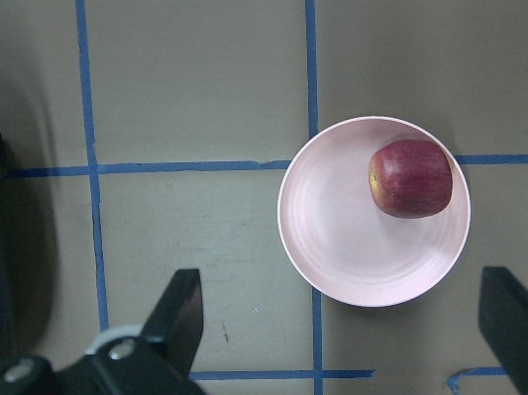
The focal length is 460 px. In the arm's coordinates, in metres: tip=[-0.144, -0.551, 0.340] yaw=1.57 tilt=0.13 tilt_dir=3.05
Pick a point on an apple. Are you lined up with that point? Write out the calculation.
Apple: pixel (409, 170)
Going straight down, the gripper lands at: (321, 180)
Error right in the picture: about 0.079 m
Error up in the picture: about 0.016 m
Picture right, in the arm's axes = (cos(yaw), sin(yaw)) = (cos(1.57), sin(1.57)) = (0.001, 1.000)
Picture up, in the arm's axes = (-sin(yaw), cos(yaw)) = (-1.000, 0.001)
Move = error right * picture right + error up * picture up = 0.079 * (0.001, 1.000) + 0.016 * (-1.000, 0.001) = (-0.016, 0.079) m
Goal = tip + move = (-0.144, -0.551) + (-0.016, 0.079) = (-0.160, -0.472) m
Length of the move = sqrt((-0.016)^2 + 0.079^2) = 0.081 m
Lined up (within 0.02 m)? 0.081 >= 0.02, so no
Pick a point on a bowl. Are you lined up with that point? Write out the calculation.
Bowl: pixel (365, 256)
Going straight down, the gripper lands at: (321, 180)
Error right in the picture: about 0.047 m
Error up in the picture: about -0.084 m
Picture right, in the arm's axes = (cos(yaw), sin(yaw)) = (cos(1.57), sin(1.57)) = (0.001, 1.000)
Picture up, in the arm's axes = (-sin(yaw), cos(yaw)) = (-1.000, 0.001)
Move = error right * picture right + error up * picture up = 0.047 * (0.001, 1.000) + (-0.084) * (-1.000, 0.001) = (0.084, 0.047) m
Goal = tip + move = (-0.144, -0.551) + (0.084, 0.047) = (-0.060, -0.504) m
Length of the move = sqrt(0.084^2 + 0.047^2) = 0.096 m
Lined up (within 0.02 m)? 0.096 >= 0.02, so no
